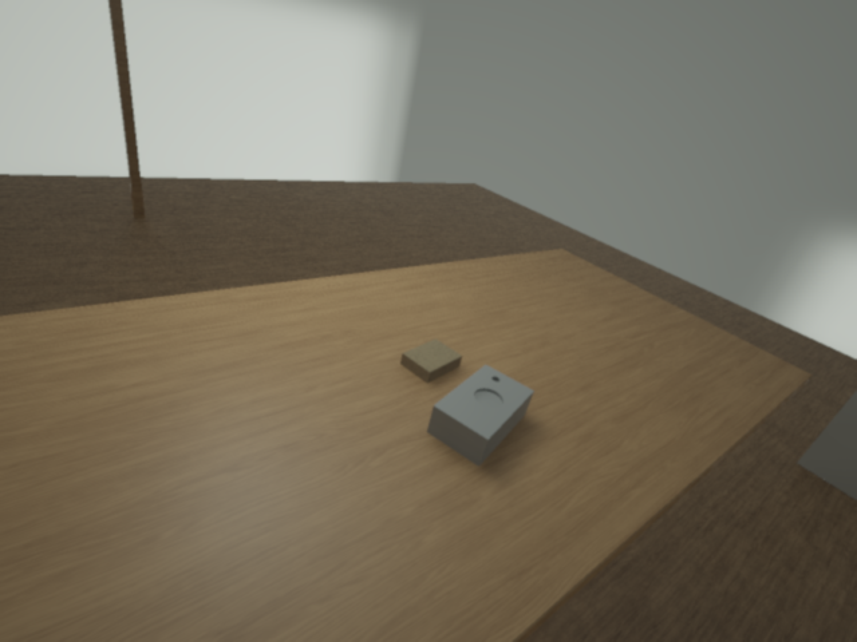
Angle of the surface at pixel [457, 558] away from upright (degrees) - 90 deg
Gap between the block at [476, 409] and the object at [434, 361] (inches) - 2 inches
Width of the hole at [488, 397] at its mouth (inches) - 2 inches
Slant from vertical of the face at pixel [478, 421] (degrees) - 90 deg
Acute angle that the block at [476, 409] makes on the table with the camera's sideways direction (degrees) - 54 deg
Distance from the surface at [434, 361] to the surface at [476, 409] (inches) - 6 inches
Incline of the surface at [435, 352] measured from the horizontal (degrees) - 0 deg
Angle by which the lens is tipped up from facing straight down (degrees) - 61 deg
